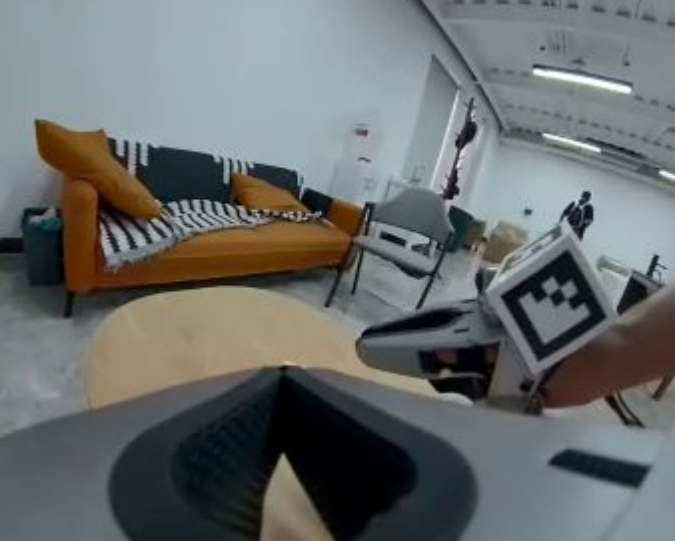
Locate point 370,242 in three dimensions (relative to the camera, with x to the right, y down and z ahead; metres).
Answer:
(0.173, -0.143, 1.584)

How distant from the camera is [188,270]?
113.7cm

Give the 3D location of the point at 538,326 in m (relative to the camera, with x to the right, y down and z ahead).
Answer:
(0.125, 0.037, 0.179)

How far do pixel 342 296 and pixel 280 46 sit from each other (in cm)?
168.7

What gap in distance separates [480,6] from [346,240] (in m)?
2.937

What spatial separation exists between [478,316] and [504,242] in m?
5.286

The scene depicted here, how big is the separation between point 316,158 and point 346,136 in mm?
398

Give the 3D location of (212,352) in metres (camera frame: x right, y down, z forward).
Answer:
(-0.197, 0.138, 0.461)

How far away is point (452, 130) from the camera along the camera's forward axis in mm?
4146

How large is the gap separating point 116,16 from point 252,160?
1.189 meters

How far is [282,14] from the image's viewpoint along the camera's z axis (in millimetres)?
1510

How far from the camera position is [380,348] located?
24.5 cm

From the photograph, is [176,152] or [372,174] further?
[372,174]

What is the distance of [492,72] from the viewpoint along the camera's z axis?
12.917 ft

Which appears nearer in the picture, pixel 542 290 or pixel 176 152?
pixel 542 290

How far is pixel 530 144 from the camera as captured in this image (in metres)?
5.115

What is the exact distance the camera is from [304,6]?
5.208ft

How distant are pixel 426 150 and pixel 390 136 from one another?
3.192 feet

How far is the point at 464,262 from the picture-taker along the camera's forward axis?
13.622ft

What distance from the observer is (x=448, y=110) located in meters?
3.835

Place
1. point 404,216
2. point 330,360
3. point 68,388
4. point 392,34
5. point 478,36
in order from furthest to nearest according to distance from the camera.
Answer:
point 478,36, point 392,34, point 404,216, point 68,388, point 330,360

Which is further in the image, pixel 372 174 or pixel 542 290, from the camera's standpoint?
pixel 372 174

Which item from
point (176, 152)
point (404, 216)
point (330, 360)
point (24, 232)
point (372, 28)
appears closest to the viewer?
point (330, 360)
